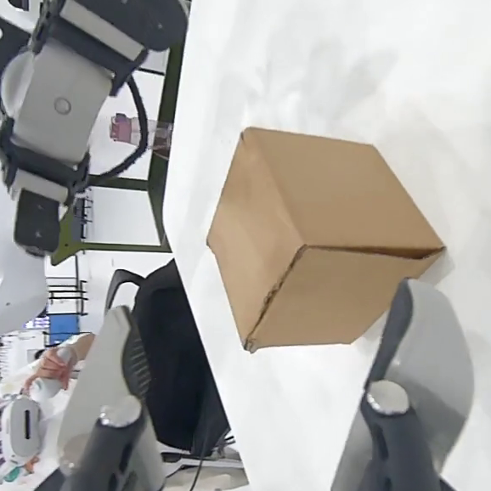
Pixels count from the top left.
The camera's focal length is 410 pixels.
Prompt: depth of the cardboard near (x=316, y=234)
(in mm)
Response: The cardboard near (x=316, y=234) sits about 165 mm away.

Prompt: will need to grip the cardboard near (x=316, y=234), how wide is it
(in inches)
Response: About 4.3 in, judging by the image.

